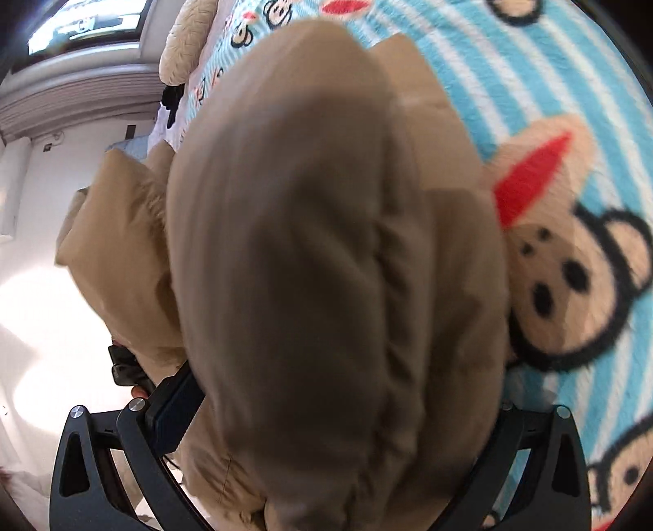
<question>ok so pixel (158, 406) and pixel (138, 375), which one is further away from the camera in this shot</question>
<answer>pixel (138, 375)</answer>
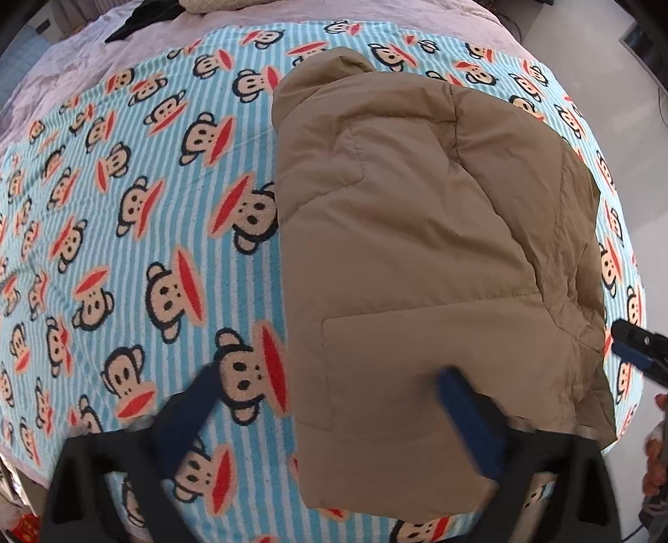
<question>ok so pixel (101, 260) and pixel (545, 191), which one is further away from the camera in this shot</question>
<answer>pixel (101, 260)</answer>
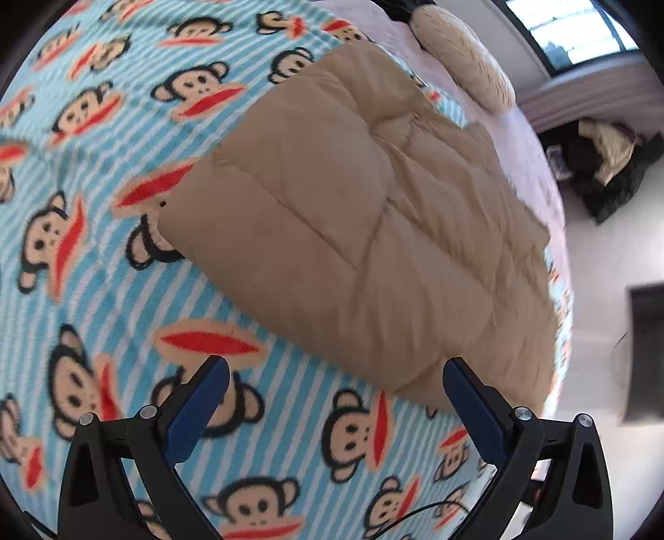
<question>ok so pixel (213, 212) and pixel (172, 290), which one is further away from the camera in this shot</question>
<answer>pixel (172, 290)</answer>
